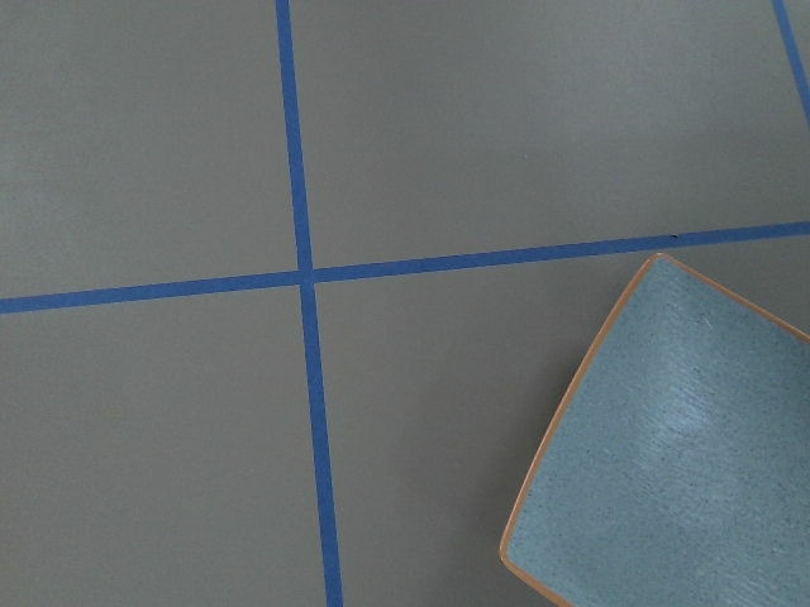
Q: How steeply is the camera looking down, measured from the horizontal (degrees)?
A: 77 deg.
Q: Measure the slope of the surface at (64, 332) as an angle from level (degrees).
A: 0 deg.
